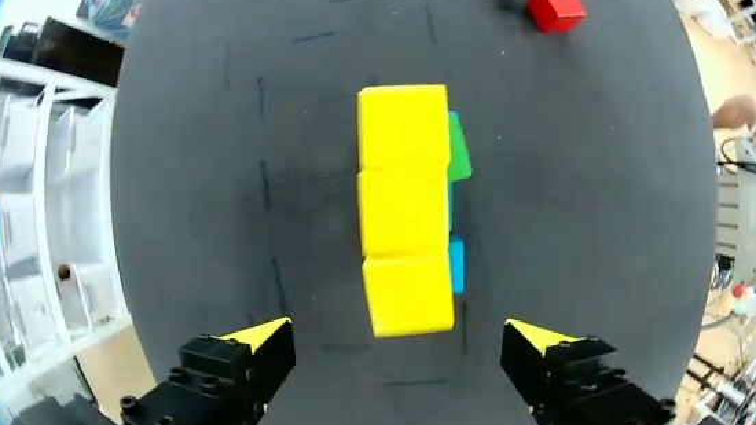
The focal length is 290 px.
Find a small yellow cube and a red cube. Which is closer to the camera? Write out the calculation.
Small yellow cube: at (403, 204), depth ≈ 9.9 cm
Red cube: at (556, 6), depth ≈ 14.1 cm
Comparison: 9.9 < 14.1
Closer to the camera: small yellow cube
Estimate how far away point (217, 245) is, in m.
0.20
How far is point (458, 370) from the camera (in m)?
0.20
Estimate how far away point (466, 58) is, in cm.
17.8
